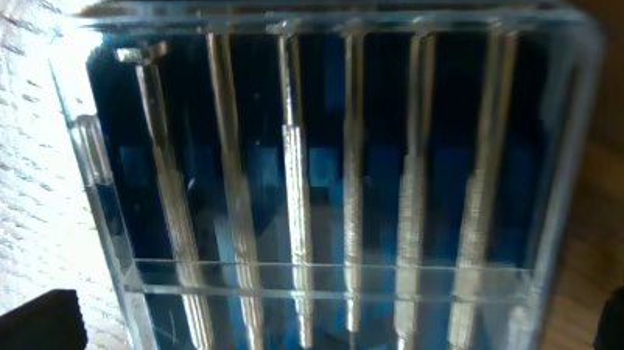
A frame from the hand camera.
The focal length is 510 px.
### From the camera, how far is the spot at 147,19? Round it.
Looks like 7 centimetres.

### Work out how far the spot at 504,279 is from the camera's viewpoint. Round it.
It's 9 centimetres away.

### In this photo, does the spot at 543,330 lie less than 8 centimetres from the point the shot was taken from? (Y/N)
N.

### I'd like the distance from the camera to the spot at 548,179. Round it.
Looks like 8 centimetres.

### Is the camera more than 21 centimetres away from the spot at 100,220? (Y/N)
N.

